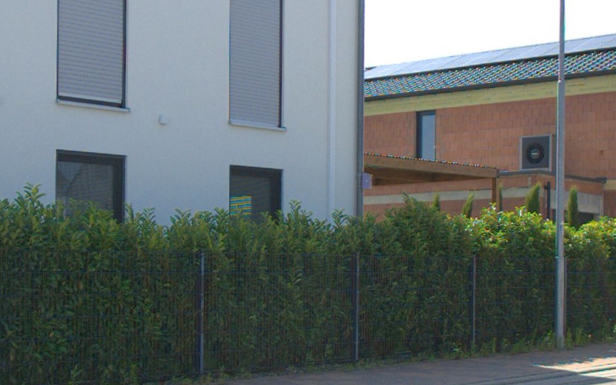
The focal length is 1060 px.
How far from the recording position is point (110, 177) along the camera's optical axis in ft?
45.1

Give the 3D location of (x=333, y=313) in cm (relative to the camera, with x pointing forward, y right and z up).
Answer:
(1264, 30, -137)

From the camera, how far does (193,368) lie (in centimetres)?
1118

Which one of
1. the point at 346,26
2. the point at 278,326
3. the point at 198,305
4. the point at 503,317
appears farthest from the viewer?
the point at 346,26

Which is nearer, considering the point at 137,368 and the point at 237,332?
the point at 137,368

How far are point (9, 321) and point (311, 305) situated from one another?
4.14 meters

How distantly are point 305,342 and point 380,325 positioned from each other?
1393mm

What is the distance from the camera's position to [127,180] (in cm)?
1376

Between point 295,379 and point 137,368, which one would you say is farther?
point 295,379

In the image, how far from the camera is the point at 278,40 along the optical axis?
52.2 feet

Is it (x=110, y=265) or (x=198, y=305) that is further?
(x=198, y=305)

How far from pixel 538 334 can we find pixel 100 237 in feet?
27.7

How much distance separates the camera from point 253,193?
609 inches

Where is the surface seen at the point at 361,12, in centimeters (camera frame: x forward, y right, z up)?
(1705, 83, 270)

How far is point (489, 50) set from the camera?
122ft

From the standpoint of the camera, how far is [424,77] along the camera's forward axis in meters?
34.9

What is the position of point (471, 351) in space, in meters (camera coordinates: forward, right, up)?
(14.36, 2.19, -2.04)

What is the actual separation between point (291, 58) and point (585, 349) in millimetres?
5893

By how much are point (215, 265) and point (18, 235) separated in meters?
2.49

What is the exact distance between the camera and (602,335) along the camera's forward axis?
1718cm

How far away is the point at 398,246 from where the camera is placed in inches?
541

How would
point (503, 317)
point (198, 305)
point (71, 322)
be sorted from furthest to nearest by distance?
point (503, 317) → point (198, 305) → point (71, 322)

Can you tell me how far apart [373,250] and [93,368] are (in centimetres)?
440
